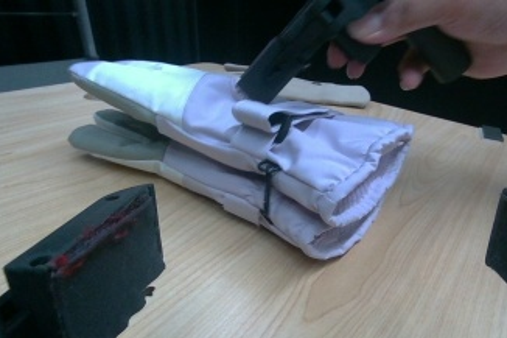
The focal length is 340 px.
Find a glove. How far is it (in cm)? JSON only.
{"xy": [327, 154], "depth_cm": 18.0}
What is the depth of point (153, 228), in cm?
8.5
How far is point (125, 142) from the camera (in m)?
0.255
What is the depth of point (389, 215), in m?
0.238
